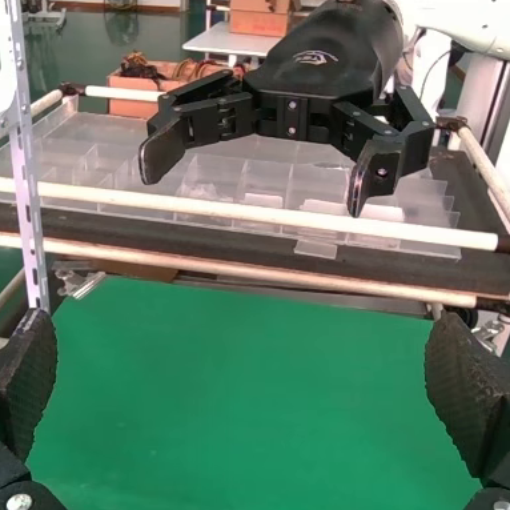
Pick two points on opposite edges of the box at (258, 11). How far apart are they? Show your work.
Actual span ≈ 44.6 cm
Endpoints: (230, 10), (291, 13)
Span in pixels = √((291 − 230)² + (13 − 10)²) = 61 px
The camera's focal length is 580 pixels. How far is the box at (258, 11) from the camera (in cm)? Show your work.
Depth = focal length × actual span ÷ span in pixels = 580 × 44.6 ÷ 61 = 424.1 cm
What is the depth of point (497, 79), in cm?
188.4
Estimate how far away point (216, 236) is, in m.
1.086
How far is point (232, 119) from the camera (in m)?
0.329
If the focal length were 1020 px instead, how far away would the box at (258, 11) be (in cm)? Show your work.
Depth = focal length × actual span ÷ span in pixels = 1020 × 44.6 ÷ 61 = 745.8 cm
